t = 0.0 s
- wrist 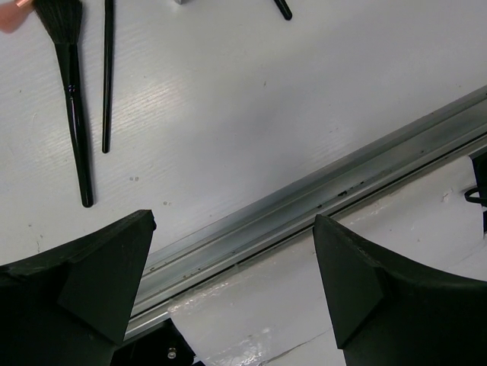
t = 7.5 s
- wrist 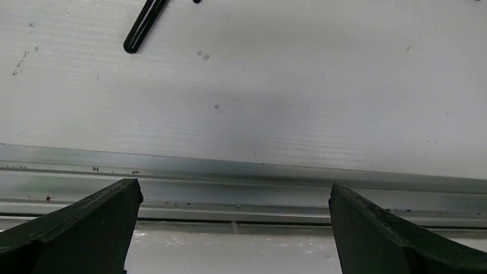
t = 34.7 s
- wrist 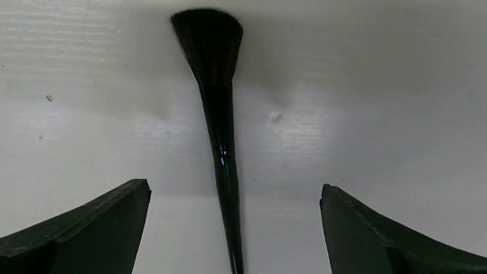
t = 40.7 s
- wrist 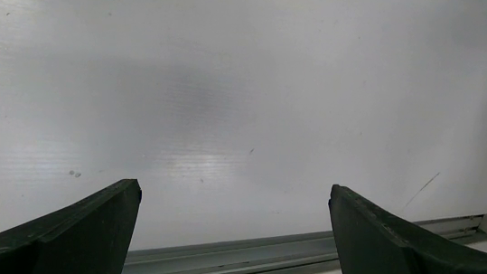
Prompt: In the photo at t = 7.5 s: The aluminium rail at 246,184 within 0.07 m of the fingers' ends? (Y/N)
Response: N.

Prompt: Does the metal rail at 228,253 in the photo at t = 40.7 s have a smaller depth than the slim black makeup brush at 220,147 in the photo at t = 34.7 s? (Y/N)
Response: N.

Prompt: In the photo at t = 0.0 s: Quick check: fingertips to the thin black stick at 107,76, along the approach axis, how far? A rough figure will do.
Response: 0.17 m.

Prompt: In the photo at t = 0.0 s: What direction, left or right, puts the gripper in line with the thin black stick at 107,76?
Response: Left.

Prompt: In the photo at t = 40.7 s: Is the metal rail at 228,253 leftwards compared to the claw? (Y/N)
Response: Y.

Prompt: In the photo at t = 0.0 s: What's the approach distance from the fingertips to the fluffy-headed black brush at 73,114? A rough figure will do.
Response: 0.14 m.

